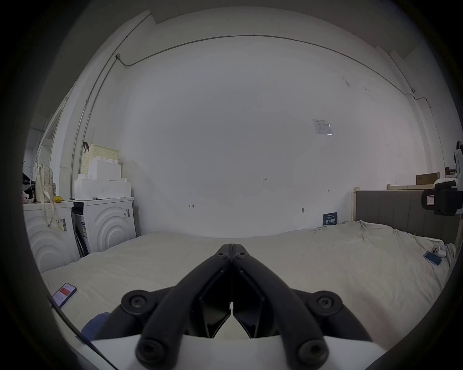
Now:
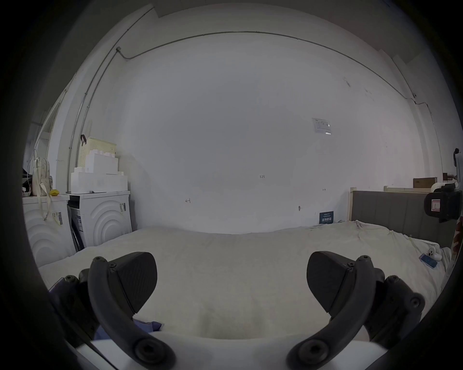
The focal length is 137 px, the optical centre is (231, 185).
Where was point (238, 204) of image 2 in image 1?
[241, 208]
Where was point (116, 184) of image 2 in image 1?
[120, 190]
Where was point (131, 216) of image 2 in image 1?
[135, 222]
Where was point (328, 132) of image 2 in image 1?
[329, 133]
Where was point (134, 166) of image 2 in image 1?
[137, 172]
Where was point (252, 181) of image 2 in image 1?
[255, 185]
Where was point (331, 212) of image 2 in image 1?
[335, 213]
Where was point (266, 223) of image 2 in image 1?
[270, 226]
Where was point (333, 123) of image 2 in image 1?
[334, 124]
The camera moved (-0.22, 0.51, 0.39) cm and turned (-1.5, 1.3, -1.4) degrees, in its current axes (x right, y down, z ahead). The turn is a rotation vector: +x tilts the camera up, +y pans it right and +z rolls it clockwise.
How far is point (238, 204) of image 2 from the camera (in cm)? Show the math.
In image 1: (241, 208)
Lens distortion: small
With the camera's turn undone = (241, 208) rotated by (1.5, -1.3, 1.4) degrees = (237, 204)
Shift in x = 237 − 238 = -1 px, too small to triangulate
Estimated depth ≈ 114.0 cm
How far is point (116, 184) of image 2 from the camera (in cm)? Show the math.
In image 1: (120, 190)
Lens distortion: too large to triangulate
Estimated depth ≈ 95.5 cm
